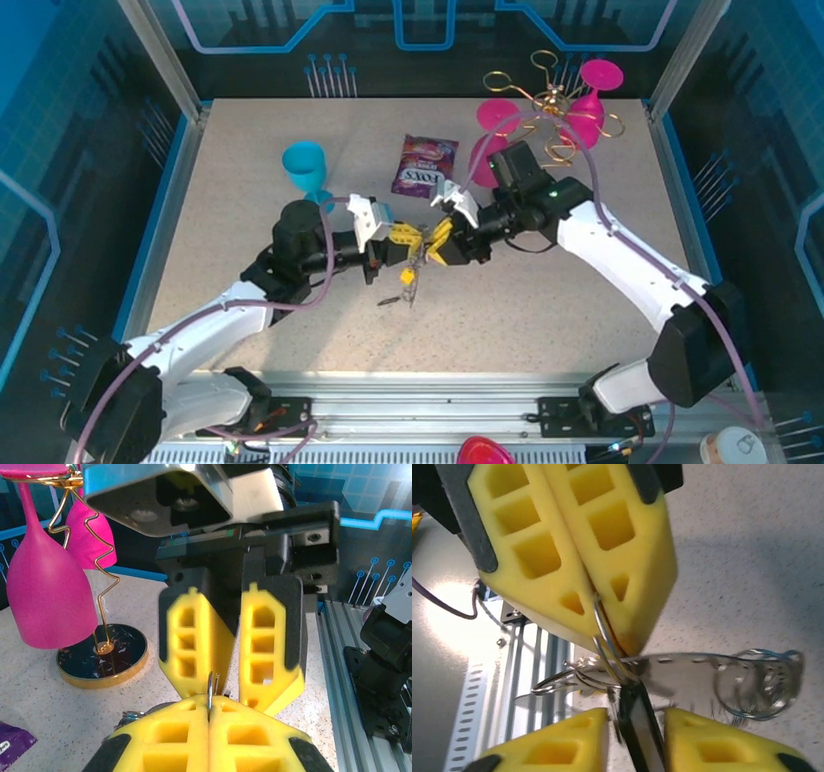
Depth reading at the dark key at pixel [639, 750]? Tell me briefly.
Around 0.081 m.
